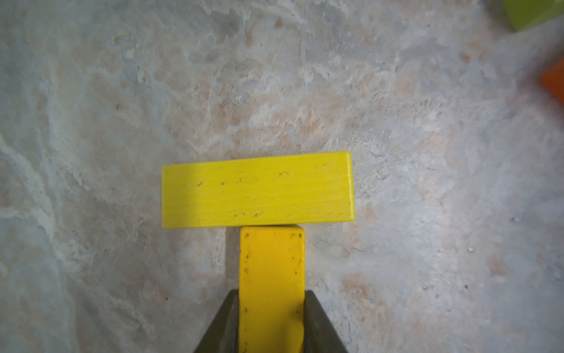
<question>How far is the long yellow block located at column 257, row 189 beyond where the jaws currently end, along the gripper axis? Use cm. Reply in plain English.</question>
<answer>Depth-wise, along the approach, the long yellow block located at column 257, row 189 lies in front of the fingers by 1.3 cm.</answer>
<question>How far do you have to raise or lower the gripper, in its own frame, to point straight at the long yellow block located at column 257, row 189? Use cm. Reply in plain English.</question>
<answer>In the gripper's own frame, the vertical correction needed to align with the long yellow block located at column 257, row 189 is 4.8 cm up.</answer>
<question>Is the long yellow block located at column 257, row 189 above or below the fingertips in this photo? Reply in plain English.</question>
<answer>In the photo, the long yellow block located at column 257, row 189 is above the fingertips.</answer>
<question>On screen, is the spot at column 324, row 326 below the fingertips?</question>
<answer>Yes.</answer>
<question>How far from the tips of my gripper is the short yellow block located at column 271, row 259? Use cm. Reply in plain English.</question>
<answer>The short yellow block located at column 271, row 259 is located 2.5 cm from the end effector's fingertips.</answer>
